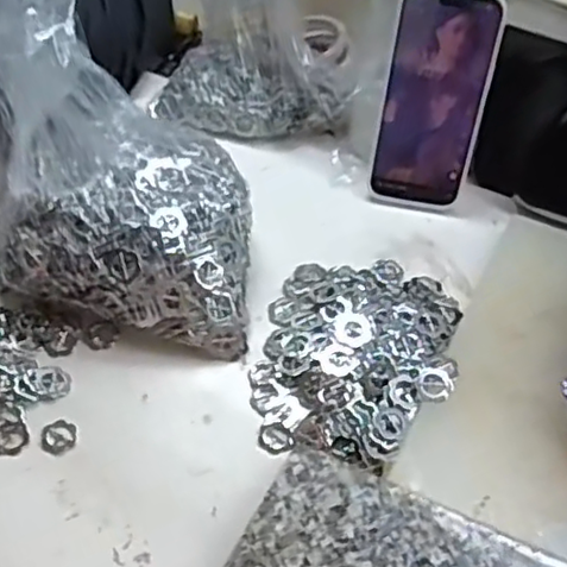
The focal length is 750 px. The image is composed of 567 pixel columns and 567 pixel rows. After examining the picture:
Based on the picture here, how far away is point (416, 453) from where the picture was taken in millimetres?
497

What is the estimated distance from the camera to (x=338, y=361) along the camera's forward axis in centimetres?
54.8

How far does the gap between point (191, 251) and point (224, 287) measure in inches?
1.37

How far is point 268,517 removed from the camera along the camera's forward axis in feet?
1.495

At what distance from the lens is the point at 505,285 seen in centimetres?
60.7

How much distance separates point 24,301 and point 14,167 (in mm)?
109

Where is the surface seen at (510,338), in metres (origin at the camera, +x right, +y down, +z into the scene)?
(0.168, 0.042, 0.561)

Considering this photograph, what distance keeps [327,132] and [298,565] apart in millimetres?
429

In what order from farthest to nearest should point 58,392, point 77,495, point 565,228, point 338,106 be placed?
point 338,106 → point 565,228 → point 58,392 → point 77,495

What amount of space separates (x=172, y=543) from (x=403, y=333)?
228 mm

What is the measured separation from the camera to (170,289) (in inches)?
21.58

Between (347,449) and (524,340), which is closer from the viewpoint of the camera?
(347,449)

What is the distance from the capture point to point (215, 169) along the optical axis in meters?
0.598

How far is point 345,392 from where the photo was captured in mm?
529

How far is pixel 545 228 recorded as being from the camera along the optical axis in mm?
643

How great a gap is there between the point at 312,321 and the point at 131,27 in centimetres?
35.8

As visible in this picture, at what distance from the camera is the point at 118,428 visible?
52.4 cm

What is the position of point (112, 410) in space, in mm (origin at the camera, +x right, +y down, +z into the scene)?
(-123, 92, 532)

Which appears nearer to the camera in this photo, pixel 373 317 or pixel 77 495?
pixel 77 495

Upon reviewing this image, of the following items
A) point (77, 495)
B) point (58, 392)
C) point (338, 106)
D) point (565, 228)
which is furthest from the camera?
point (338, 106)

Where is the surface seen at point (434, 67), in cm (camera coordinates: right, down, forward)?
(11.8, -16.5, 62.5)

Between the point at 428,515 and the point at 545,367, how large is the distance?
150 mm

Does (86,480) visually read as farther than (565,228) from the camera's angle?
No
